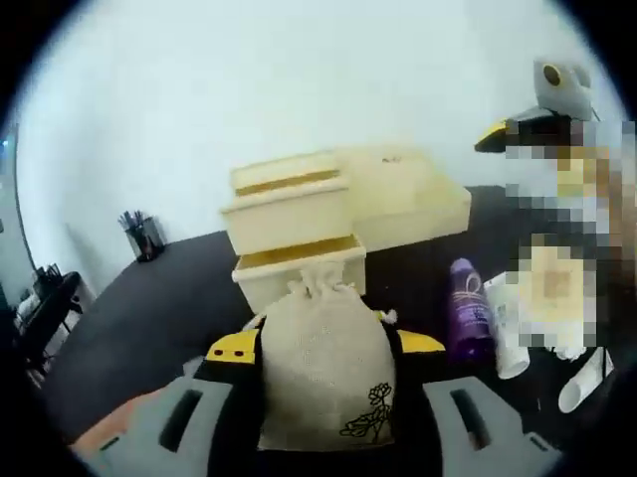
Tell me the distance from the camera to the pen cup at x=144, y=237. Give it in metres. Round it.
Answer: 0.41
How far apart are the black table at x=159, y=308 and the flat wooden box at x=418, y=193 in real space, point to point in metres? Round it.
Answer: 0.51
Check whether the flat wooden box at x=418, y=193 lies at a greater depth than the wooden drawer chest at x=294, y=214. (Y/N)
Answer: Y
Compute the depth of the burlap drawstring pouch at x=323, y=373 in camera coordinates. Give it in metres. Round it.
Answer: 0.07
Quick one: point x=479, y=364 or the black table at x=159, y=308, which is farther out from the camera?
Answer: black table at x=159, y=308
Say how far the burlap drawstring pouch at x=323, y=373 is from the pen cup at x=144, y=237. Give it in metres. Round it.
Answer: 0.58
